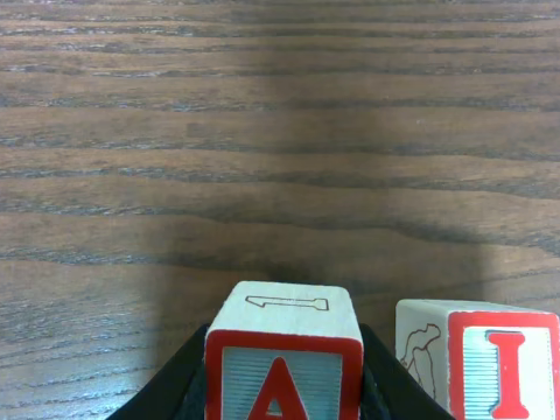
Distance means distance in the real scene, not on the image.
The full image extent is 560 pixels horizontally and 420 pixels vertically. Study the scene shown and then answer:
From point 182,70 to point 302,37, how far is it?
4.2 cm

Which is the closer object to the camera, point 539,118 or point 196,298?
point 196,298

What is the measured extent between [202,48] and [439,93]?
0.082 meters

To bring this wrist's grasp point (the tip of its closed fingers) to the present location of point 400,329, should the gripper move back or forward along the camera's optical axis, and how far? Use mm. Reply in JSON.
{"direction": "forward", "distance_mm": 18}

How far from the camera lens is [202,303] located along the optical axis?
0.369 ft

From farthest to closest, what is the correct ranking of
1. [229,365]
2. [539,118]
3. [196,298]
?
[539,118] → [196,298] → [229,365]

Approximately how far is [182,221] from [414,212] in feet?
0.244

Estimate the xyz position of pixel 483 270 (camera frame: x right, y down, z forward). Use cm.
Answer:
(6.7, 2.0, 12.3)

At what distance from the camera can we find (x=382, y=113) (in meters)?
0.128

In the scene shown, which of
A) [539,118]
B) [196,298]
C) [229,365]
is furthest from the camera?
[539,118]

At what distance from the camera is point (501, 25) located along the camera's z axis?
0.454ft

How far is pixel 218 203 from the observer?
0.386 ft

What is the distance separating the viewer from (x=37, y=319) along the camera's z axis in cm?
10.7

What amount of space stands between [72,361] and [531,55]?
18.4 cm

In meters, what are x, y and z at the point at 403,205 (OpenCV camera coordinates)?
(0.040, -0.001, 0.124)

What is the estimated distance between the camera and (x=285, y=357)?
71 millimetres

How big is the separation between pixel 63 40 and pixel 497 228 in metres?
0.155

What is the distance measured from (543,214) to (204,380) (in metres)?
0.123

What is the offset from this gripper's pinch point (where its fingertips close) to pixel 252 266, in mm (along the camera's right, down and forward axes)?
(-7, -17, 21)

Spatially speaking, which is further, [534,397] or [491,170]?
[491,170]

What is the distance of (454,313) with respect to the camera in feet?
0.292

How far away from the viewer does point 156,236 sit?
0.114m

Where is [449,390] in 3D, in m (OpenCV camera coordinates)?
(0.039, 0.041, 0.086)

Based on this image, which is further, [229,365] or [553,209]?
[553,209]

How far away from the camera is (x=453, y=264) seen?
0.123 m

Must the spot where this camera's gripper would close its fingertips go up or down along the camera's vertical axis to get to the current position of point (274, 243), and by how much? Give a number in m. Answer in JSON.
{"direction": "up", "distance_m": 0.024}

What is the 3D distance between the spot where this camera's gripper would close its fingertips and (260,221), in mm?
39
